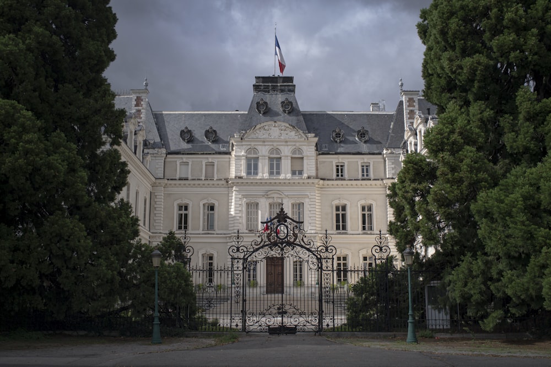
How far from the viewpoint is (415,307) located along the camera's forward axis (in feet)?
60.6

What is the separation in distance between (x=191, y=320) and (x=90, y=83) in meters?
8.36

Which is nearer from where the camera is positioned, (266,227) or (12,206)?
(12,206)

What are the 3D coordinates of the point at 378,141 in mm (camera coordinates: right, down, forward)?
(7611, -3122, 41469)

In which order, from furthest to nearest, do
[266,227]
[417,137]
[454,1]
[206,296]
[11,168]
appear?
[417,137]
[206,296]
[266,227]
[454,1]
[11,168]

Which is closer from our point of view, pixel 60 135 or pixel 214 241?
pixel 60 135

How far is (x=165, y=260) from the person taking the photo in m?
18.5

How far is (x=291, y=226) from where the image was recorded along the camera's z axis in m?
35.2

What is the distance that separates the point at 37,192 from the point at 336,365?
30.8 ft

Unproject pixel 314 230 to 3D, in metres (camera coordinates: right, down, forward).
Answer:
(2.67, 3.20, 38.44)

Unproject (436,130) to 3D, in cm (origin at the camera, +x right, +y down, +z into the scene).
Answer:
(490, -162, 1709)

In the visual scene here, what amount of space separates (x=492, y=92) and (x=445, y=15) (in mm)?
2858

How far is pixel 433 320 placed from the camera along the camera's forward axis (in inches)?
704

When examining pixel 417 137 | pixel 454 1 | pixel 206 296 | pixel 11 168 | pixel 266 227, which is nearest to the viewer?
pixel 11 168

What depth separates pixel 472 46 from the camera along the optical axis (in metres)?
17.2

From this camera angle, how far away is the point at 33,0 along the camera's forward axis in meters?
17.1

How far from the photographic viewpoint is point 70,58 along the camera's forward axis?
701 inches

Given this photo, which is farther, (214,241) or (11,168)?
(214,241)

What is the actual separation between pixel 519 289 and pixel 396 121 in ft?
94.7

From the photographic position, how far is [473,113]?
16984mm

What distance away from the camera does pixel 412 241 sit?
57.8 ft

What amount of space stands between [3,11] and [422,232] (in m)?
14.1

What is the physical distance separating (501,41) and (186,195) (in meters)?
27.8
